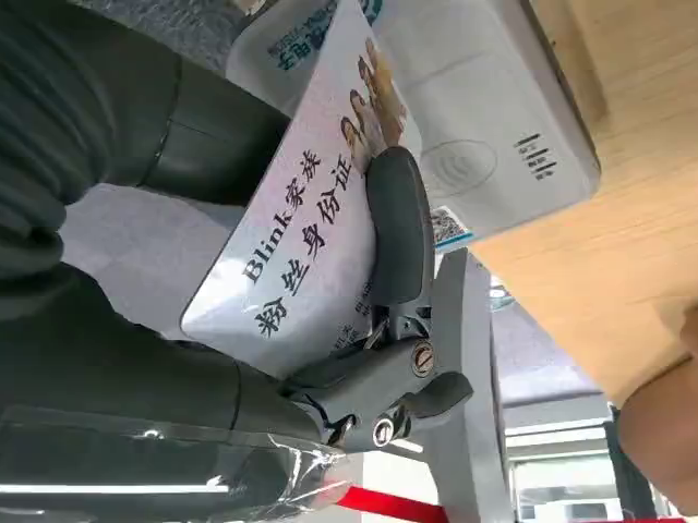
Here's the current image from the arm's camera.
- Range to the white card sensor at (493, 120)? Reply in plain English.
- The white card sensor at (493, 120) sits about 14.9 cm away.
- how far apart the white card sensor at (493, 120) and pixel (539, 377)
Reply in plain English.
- About 291.0 cm apart.
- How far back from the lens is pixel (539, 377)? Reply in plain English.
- It's 273.7 cm away.
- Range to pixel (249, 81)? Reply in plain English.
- Pixel (249, 81) sits about 15.0 cm away.
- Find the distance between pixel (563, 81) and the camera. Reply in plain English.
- The camera is 14.8 cm from pixel (563, 81).
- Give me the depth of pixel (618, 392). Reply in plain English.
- 48.7 cm from the camera.
